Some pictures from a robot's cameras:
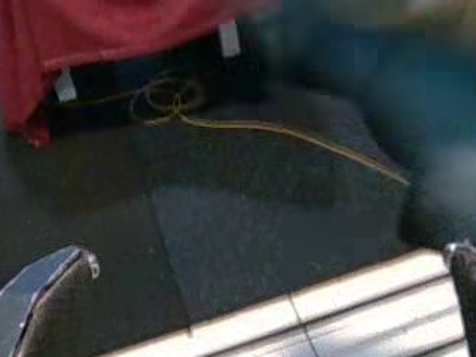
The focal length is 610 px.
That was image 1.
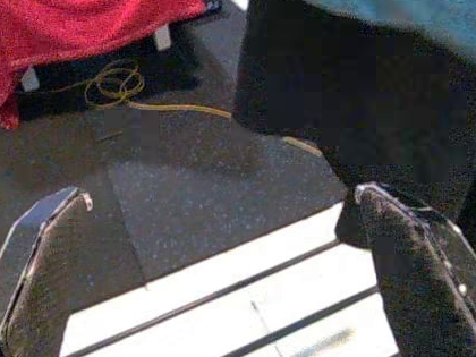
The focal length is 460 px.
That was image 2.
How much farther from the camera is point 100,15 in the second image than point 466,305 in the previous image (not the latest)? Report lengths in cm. 96.0 cm
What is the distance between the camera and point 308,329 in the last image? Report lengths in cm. 88.9 cm
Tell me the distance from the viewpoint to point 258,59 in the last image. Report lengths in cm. 33.6 cm
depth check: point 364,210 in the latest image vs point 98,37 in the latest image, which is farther Point 98,37 in the latest image
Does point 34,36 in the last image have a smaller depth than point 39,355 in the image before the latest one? No
